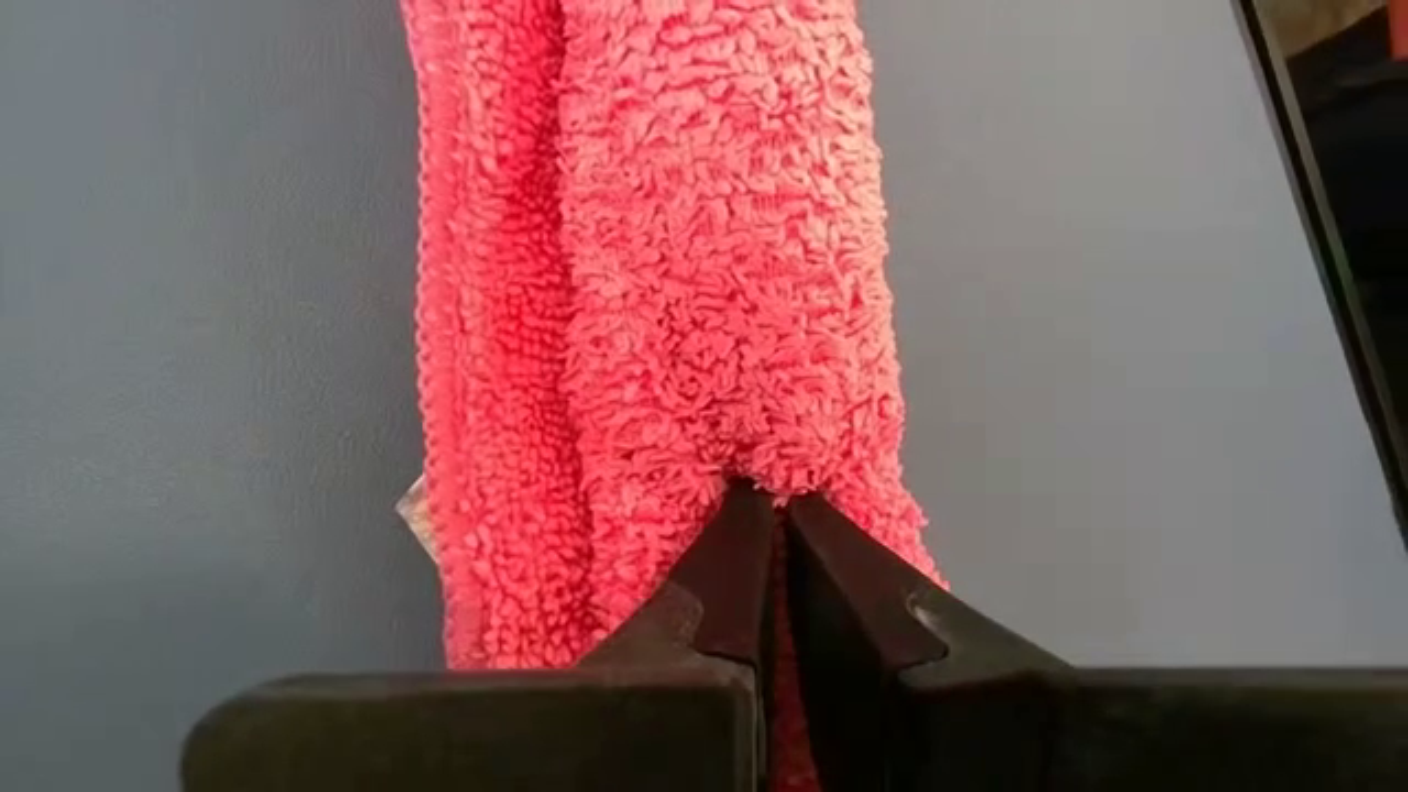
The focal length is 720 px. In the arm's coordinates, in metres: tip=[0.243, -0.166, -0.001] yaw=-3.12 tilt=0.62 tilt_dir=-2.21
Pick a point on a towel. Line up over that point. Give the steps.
Towel: pixel (760, 452)
Spot straight below the gripper: (707, 522)
Offset right in the image ≈ -0.006 m (measured in the arm's xy plane; from this camera angle, the point appears right of the landing spot)
Offset up in the image ≈ 0.011 m
Image right, in the arm's axes = (cos(yaw), sin(yaw)) = (cos(-3.12), sin(-3.12)) = (-1.000, -0.022)
Image up, in the arm's axes = (-sin(yaw), cos(yaw)) = (0.022, -1.000)
Move = offset right × image right + offset up × image up = -0.006 × (-1.000, -0.022) + 0.011 × (0.022, -1.000) = (0.006, -0.011) m
New position = tip + move = (0.243, -0.166) + (0.006, -0.011) = (0.249, -0.177) m
Distance to move = √(0.006² + (-0.011)²) = 0.013 m
Lined up already (within 0.02 m)? 0.013 < 0.02, so yes
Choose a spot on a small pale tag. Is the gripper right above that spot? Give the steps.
Small pale tag: pixel (412, 511)
Spot straight below the gripper: (707, 522)
Offset right in the image ≈ -0.052 m
Offset up in the image ≈ 0.002 m
Image right, in the arm's axes = (cos(yaw), sin(yaw)) = (cos(-3.12), sin(-3.12)) = (-1.000, -0.022)
Image up, in the arm's axes = (-sin(yaw), cos(yaw)) = (0.022, -1.000)
Move = offset right × image right + offset up × image up = -0.052 × (-1.000, -0.022) + 0.002 × (0.022, -1.000) = (0.052, -0.001) m
New position = tip + move = (0.243, -0.166) + (0.052, -0.001) = (0.295, -0.167) m
Distance to move = √(0.052² + (-0.001)²) = 0.052 m
Lined up (within 0.02 m)? 0.052 ≥ 0.02, so no
